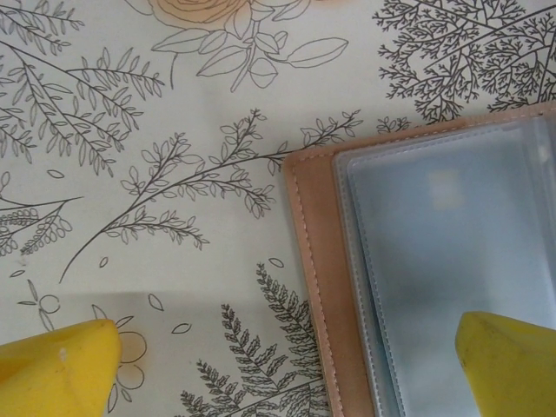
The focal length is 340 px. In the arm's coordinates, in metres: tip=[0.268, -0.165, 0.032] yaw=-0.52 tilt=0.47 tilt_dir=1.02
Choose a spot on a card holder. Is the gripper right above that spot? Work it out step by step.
Card holder: at (398, 212)
Spot straight below the gripper: (286, 313)
Gap right in the image ≈ 0.038 m
Gap up in the image ≈ 0.033 m
Image right, in the arm's axes = (cos(yaw), sin(yaw)) = (cos(-0.52), sin(-0.52)) = (0.868, -0.497)
Image up, in the arm's axes = (-sin(yaw), cos(yaw)) = (0.497, 0.868)
Move = gap right × image right + gap up × image up = 0.038 × (0.868, -0.497) + 0.033 × (0.497, 0.868) = (0.049, 0.010) m
Goal = tip + move = (0.268, -0.165) + (0.049, 0.010) = (0.317, -0.155) m
Length of the move = √(0.049² + 0.010²) = 0.050 m
Lined up (within 0.02 m)? 0.050 ≥ 0.02, so no
